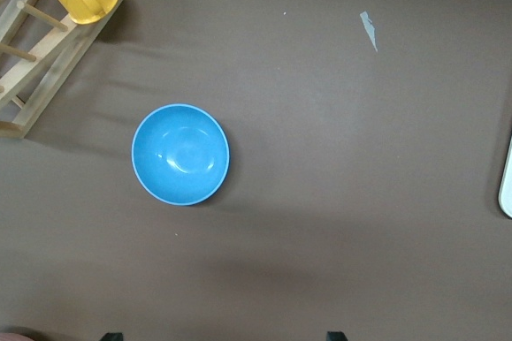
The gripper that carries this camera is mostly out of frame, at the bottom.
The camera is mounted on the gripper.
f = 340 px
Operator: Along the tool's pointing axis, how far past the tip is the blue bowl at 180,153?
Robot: 343mm
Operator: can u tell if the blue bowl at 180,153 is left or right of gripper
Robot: Left
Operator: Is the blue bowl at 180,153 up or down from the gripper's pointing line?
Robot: Up
